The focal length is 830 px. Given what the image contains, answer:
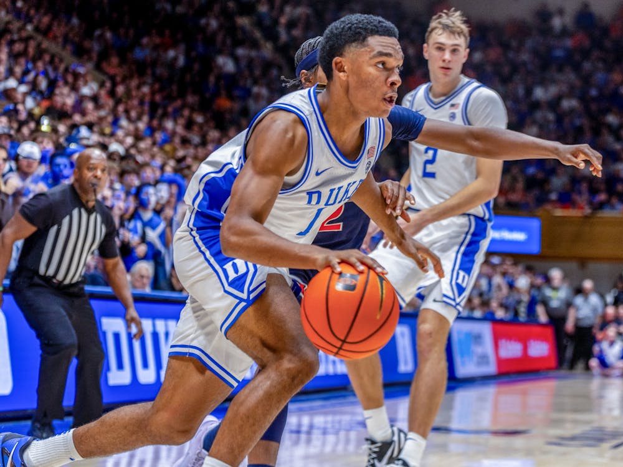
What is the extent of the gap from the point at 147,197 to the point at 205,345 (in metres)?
6.04

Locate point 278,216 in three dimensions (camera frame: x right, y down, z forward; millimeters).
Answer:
(-128, -65, 3266)

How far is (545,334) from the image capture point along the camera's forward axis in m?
17.0

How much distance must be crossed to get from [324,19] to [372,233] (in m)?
19.6

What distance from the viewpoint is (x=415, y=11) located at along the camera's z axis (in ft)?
85.1

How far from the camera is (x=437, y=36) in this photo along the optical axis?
16.8ft

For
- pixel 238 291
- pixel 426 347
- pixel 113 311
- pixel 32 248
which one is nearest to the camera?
pixel 238 291

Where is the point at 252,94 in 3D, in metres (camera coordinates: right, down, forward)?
(-1.36, -3.22, 19.25)

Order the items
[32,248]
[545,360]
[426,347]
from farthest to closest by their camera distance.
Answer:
[545,360]
[32,248]
[426,347]

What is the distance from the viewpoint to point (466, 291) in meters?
4.91

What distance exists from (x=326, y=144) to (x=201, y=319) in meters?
0.86

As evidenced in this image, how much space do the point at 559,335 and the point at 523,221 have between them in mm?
4655

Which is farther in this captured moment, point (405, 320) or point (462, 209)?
point (405, 320)

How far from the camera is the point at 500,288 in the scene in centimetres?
1742

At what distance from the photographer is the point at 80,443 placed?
342 cm

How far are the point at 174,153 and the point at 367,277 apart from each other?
12.4m

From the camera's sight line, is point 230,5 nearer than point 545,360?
No

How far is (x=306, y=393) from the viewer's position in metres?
9.32

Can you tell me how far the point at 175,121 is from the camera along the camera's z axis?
16.6m

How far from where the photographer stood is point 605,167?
22109 millimetres

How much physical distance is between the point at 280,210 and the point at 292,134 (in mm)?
424

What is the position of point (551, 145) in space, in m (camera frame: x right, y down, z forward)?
(1.04, -0.38, 3.62)

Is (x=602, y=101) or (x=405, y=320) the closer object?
(x=405, y=320)
